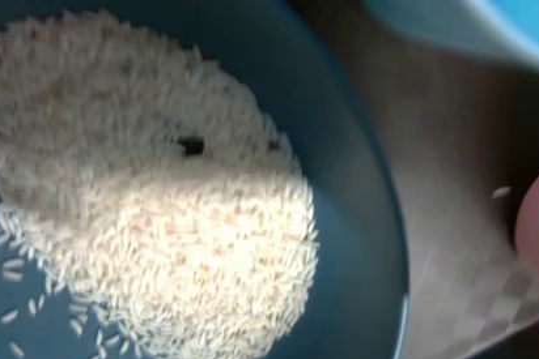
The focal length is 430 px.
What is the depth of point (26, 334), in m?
0.154
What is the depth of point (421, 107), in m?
0.143
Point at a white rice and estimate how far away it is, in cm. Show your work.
Position in the image: (172, 234)
Edge pixels: (33, 257), (256, 106)
Span in pixels = sqrt((256 - 33)^2 + (257 - 106)^2) = 269 px
Actual span: about 9.1 cm
Depth = focal length * actual span / span in pixels = 430 * 9.1 / 269 = 14.5 cm
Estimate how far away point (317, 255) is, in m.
0.149
